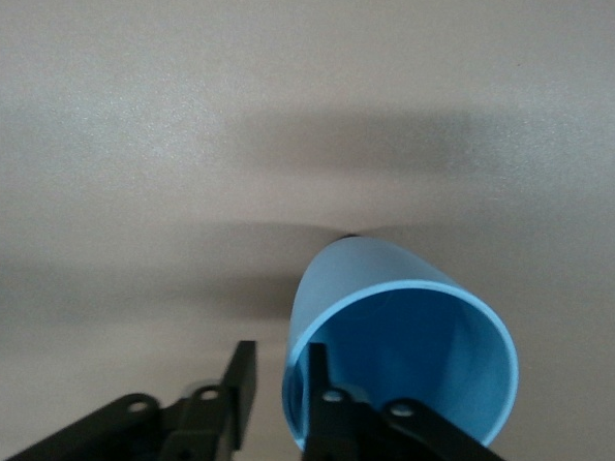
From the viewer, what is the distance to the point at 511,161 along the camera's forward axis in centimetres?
21.1

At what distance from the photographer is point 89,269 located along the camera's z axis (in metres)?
0.216

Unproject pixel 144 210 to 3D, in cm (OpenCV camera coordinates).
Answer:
(-8.6, -1.1, 20.9)

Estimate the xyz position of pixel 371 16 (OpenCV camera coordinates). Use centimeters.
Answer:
(3.1, -10.3, 19.1)

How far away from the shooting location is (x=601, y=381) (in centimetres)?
24.6

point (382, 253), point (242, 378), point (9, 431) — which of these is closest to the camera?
point (242, 378)

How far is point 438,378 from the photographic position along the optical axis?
0.166 m

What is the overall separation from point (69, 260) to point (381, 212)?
17.0cm

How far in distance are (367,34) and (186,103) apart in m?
0.095

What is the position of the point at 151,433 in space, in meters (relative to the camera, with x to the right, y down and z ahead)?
(-0.042, 0.055, 0.107)

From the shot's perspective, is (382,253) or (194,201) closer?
(382,253)

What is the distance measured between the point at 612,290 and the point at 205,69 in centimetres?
25.7

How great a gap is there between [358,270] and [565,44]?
0.164 m

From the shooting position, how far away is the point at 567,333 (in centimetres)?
23.7

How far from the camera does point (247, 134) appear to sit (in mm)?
202

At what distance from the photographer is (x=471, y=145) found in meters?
0.208

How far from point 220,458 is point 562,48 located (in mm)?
232

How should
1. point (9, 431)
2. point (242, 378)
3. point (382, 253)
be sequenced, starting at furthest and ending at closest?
point (9, 431) > point (382, 253) > point (242, 378)

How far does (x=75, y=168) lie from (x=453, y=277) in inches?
8.25

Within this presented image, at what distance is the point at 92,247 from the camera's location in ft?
0.698

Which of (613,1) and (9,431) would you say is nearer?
(613,1)

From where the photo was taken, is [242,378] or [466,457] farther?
[242,378]

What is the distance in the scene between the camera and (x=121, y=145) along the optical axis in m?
0.201
